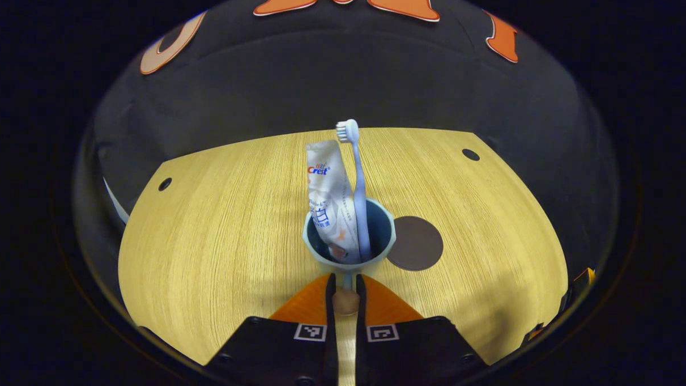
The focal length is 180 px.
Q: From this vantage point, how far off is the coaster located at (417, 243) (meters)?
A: 0.239
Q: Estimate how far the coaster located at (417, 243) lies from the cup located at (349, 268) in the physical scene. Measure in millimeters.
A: 151
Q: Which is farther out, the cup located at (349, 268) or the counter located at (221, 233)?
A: counter
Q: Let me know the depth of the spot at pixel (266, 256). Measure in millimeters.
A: 227
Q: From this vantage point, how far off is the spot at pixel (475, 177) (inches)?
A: 13.6
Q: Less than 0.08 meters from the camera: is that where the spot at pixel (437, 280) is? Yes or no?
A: no
